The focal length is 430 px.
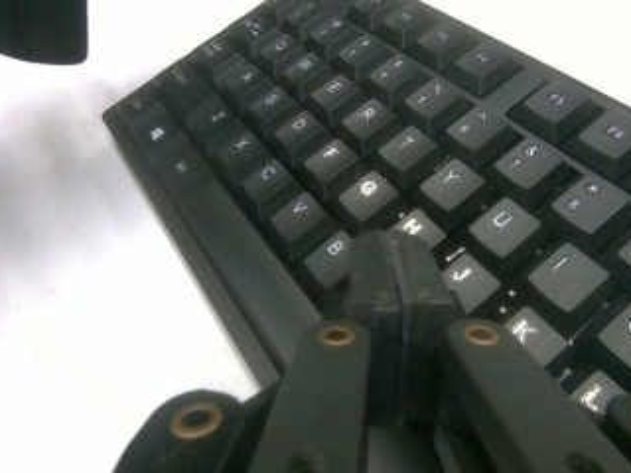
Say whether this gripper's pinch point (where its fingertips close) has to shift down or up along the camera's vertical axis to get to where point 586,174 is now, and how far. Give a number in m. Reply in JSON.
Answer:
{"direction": "up", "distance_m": 0.023}

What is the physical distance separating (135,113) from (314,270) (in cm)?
11.2

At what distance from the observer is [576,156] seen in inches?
4.47

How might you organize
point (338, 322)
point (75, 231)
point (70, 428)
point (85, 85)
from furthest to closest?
1. point (85, 85)
2. point (75, 231)
3. point (70, 428)
4. point (338, 322)

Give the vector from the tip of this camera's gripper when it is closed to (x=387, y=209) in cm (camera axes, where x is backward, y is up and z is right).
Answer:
(-0.8, 1.4, 0.3)

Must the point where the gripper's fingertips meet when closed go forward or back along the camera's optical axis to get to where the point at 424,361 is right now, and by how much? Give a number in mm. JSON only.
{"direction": "back", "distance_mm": 38}

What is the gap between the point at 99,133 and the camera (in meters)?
0.207

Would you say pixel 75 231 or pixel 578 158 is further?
pixel 75 231

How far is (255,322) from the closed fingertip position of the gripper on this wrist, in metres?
0.038

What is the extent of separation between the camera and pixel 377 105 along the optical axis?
0.140m

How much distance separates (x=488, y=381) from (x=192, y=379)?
10.1cm

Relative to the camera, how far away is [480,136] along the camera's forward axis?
12.1 centimetres

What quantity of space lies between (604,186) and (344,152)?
0.072 m

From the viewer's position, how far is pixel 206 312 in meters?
0.143

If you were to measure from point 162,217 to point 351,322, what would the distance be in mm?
102

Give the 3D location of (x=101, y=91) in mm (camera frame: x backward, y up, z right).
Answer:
(-225, 74, -108)

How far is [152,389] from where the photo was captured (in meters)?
0.135

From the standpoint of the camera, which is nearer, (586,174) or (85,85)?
(586,174)

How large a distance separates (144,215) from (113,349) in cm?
5.3

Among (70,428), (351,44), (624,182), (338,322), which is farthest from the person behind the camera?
(351,44)

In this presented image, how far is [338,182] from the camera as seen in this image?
0.428 ft

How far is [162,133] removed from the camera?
16.7cm

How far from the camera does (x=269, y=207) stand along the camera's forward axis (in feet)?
0.440

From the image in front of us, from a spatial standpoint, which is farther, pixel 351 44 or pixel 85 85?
pixel 85 85

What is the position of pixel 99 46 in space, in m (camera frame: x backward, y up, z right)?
(-0.248, 0.107, -0.120)

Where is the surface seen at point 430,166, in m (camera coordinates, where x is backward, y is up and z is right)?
(-0.125, 0.021, 0.034)

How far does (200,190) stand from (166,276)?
34mm
